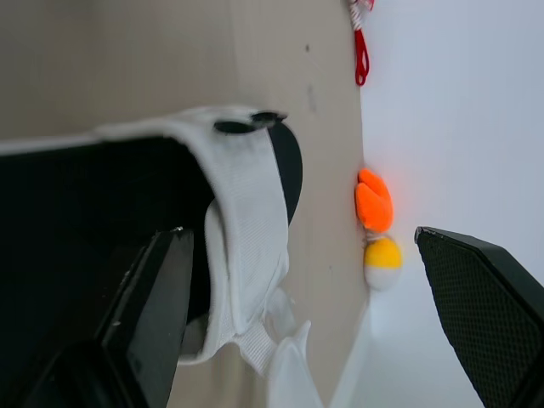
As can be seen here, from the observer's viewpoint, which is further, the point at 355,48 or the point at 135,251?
the point at 355,48

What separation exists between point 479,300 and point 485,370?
0.015 metres

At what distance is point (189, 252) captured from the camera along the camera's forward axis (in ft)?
0.311

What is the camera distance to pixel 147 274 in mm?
66

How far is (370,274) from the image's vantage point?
1.965 ft

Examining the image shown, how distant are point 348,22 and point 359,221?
30.5 centimetres

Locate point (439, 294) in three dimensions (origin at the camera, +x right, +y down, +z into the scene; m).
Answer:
(0.046, 0.025, 0.091)

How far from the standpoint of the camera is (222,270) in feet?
0.424

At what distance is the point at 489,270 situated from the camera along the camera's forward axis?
0.228 ft

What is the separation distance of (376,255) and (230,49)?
18.40 inches

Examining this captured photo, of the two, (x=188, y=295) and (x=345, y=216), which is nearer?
(x=188, y=295)

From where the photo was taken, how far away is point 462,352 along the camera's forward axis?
3.15 inches

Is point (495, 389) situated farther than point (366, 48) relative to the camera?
No

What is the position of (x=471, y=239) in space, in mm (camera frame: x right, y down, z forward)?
(49, 8, 81)

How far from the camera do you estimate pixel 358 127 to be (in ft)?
1.787

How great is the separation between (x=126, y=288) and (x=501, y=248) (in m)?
0.080

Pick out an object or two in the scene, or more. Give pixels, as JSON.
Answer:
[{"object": "white band", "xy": [247, 214]}]

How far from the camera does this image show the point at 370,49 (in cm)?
52.6
